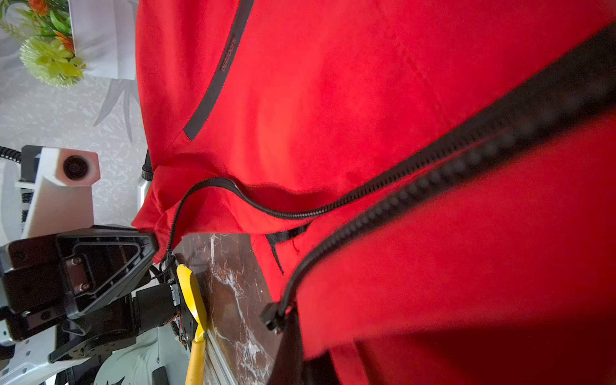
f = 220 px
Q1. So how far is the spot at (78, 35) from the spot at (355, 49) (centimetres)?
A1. about 43.8 cm

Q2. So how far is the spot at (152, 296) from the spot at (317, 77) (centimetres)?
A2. about 43.0 cm

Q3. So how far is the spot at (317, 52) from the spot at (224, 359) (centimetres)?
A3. about 31.4 cm

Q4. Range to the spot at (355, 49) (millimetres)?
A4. about 72 mm

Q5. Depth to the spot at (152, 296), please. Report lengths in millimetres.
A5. about 365 mm

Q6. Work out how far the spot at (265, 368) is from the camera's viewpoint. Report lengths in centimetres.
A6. about 18.9 cm

